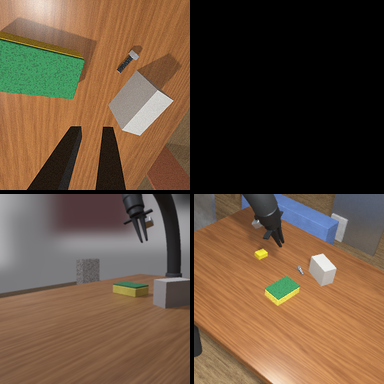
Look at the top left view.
Question: Report the distance the sponge at (x=34, y=67) lies ahead of the fingertips along the gripper's heading.
1: 23 cm
2: 13 cm
3: 4 cm
4: 7 cm
Answer: 2

Question: Please say distance from gripper finger tip until the bolt at (x=128, y=60).
1: 10 cm
2: 15 cm
3: 21 cm
4: 7 cm
Answer: 3

Question: Looking down the gripper's axis, how far ahead of the tips is the block at (x=138, y=104)?
1: 25 cm
2: 18 cm
Answer: 2

Question: What lateral offset do the fingertips have to make up to be aligned with the block at (x=138, y=104)?
1: left 6 cm
2: right 6 cm
Answer: 2

Question: Left or right of the gripper: the sponge at (x=34, y=67)?
1: left
2: right
Answer: 1

